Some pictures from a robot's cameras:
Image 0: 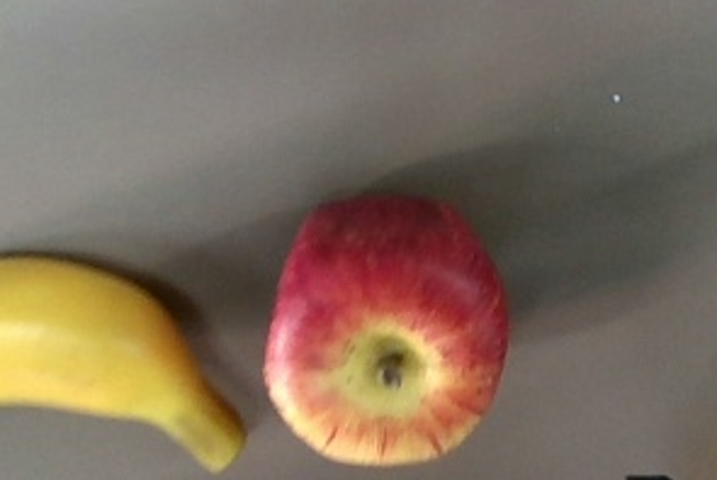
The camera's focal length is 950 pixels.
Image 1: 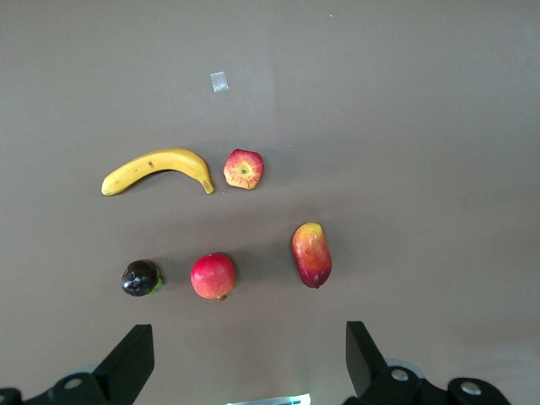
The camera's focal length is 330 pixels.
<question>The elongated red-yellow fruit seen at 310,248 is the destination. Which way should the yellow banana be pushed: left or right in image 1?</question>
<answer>Right.</answer>
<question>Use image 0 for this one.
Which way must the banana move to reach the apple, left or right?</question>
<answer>Right.</answer>
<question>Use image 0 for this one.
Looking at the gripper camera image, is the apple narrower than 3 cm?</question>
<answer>No.</answer>
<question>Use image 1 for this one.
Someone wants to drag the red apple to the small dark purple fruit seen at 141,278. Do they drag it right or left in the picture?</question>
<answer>Left.</answer>
